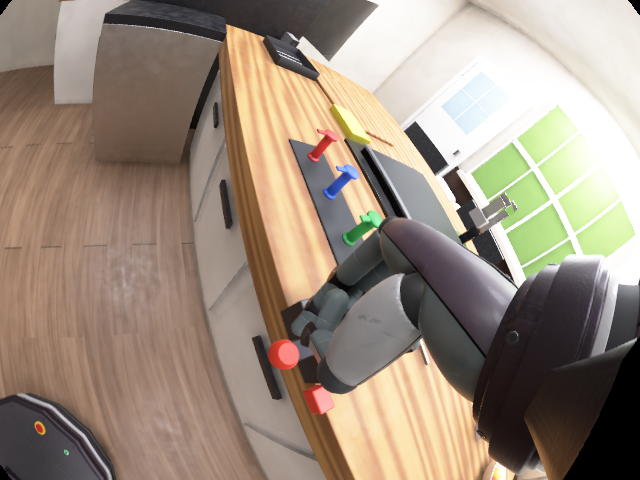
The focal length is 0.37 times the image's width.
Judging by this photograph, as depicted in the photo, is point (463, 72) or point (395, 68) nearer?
point (463, 72)

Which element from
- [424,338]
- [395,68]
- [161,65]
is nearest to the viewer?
[424,338]

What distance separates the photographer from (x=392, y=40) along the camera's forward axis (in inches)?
84.58

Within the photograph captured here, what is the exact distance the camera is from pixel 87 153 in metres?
0.889

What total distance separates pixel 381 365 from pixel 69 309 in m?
1.267

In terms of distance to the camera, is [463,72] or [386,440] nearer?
[386,440]

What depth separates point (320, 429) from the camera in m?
0.268

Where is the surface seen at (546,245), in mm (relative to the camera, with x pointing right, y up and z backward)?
(2052, -50, -1431)

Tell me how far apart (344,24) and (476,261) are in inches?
79.57

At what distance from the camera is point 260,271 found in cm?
37.3

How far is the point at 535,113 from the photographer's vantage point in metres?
1.399

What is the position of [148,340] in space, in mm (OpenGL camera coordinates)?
(-760, -445, -783)

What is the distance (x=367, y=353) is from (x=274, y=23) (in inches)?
66.41

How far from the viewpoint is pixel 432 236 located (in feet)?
0.296

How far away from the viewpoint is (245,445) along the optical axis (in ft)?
2.512

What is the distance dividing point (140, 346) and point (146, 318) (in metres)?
0.135

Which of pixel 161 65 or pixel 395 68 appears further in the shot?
pixel 395 68

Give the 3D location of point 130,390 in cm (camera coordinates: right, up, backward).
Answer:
(-79.8, -63.4, -61.6)

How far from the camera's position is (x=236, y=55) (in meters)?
0.638

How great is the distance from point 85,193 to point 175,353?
3.303 feet

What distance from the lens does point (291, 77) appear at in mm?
784

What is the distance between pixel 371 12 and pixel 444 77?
5.336 feet

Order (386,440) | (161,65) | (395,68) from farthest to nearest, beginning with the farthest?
1. (395,68)
2. (161,65)
3. (386,440)
